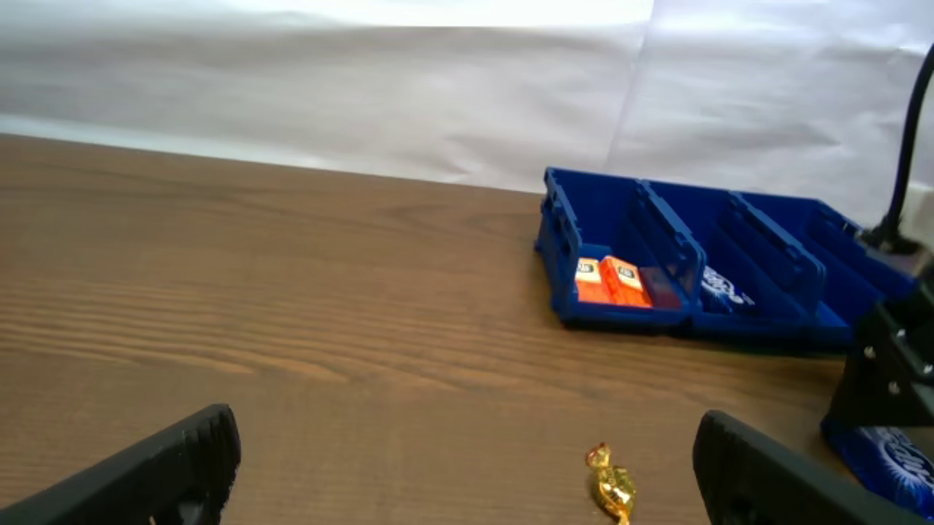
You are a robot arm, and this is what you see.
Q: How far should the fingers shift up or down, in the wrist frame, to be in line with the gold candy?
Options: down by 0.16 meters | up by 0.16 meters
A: down by 0.16 meters
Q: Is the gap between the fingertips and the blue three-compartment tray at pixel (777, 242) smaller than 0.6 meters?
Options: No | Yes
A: Yes
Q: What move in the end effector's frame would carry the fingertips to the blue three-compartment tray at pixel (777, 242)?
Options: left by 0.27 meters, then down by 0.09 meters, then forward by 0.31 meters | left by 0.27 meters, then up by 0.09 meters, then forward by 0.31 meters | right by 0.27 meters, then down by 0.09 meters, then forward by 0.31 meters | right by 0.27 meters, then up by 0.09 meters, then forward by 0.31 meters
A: right by 0.27 meters, then down by 0.09 meters, then forward by 0.31 meters
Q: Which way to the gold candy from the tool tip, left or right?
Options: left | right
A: right
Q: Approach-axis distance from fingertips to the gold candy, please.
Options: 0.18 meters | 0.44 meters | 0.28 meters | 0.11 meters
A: 0.11 meters
